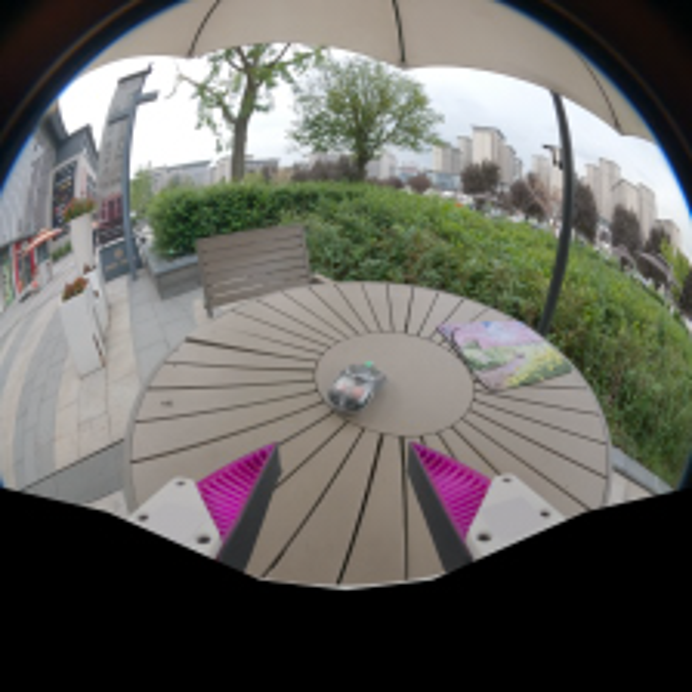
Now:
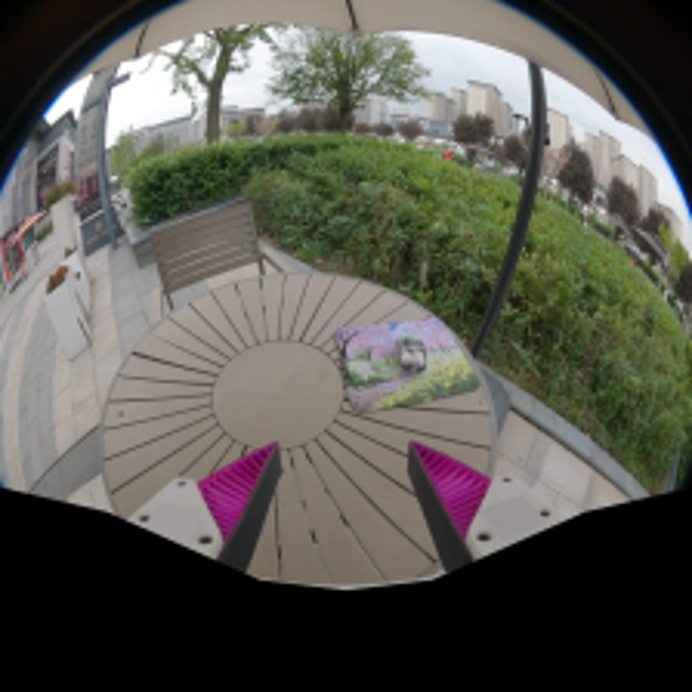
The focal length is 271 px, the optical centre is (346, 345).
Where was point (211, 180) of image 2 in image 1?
[238, 219]
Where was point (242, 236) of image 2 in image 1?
[294, 258]
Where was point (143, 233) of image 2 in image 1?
[168, 264]
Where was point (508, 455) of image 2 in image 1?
hidden
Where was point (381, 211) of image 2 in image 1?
[414, 253]
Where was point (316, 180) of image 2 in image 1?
[345, 224]
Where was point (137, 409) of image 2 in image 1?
[196, 397]
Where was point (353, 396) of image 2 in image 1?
[482, 378]
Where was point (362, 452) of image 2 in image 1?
[511, 427]
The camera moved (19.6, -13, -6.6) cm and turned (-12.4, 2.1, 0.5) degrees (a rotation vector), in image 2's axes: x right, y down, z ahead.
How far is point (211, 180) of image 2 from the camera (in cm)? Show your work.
Same point in image 1: (238, 219)
Lens distortion: too large to triangulate
Estimated depth ≈ 271.1 cm
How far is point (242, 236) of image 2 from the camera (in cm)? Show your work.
Same point in image 1: (294, 258)
Lens distortion: too large to triangulate
Estimated depth ≈ 110.8 cm
